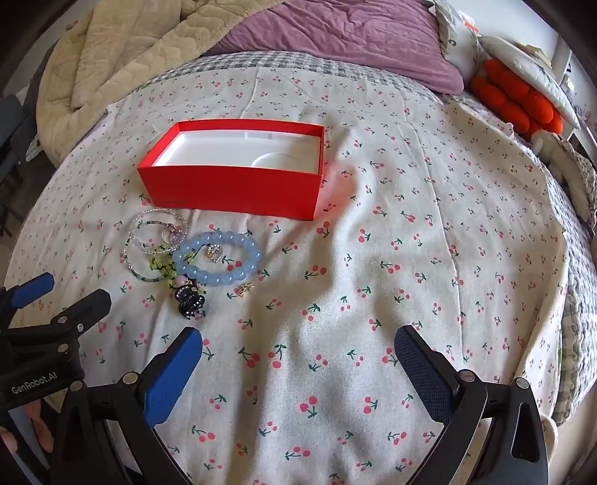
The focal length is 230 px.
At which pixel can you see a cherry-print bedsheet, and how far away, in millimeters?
(372, 261), 203 millimeters

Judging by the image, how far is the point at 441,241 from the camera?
8.62 inches

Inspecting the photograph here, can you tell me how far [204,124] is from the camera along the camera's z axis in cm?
21.6

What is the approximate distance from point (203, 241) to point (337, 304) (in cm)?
13.4

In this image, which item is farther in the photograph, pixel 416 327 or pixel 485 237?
pixel 485 237

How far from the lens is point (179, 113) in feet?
0.961

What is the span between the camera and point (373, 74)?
0.374 m

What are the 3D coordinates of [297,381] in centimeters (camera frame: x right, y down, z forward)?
(-0.1, 8.3, 14.5)

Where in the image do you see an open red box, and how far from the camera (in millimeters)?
[231, 186], 188 millimeters

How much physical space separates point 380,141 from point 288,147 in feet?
0.496

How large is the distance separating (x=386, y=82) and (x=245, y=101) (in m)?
0.303

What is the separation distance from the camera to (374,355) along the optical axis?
16.1 cm

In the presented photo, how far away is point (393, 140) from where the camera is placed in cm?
28.5

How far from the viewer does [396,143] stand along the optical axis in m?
0.284

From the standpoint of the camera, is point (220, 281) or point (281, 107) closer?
point (220, 281)

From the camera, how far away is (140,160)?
0.776 ft

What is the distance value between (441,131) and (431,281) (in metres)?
0.334

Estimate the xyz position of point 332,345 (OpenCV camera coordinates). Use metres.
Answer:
(0.024, 0.060, 0.158)

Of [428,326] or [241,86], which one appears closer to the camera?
[428,326]
